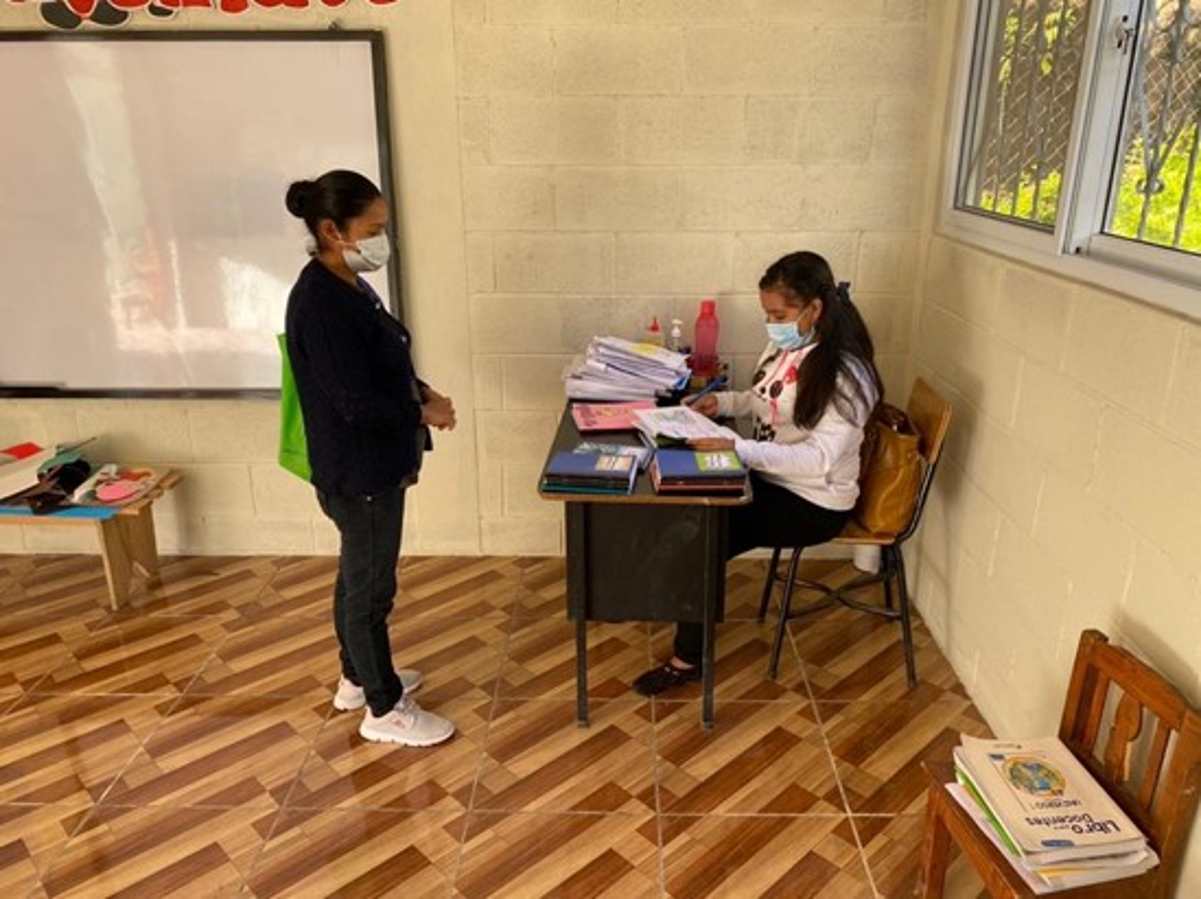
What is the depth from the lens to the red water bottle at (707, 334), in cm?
313.1
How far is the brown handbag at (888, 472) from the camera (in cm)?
256.1
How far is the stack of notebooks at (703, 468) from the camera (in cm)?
218.2
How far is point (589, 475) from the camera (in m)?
2.201
